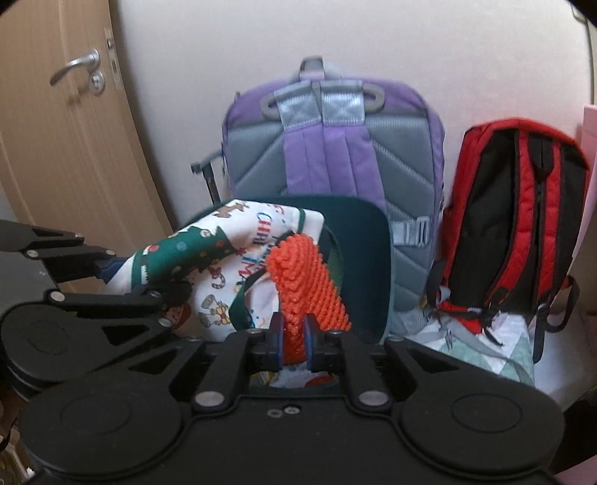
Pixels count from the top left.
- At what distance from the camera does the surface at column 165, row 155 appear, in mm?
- 650 millimetres.
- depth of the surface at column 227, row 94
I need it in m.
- 0.499 metres.
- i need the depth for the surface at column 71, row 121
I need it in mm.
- 490 millimetres.
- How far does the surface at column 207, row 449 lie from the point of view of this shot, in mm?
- 40 millimetres.
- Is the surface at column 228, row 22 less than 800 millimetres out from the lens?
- Yes.
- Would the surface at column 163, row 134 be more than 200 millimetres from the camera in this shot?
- Yes.
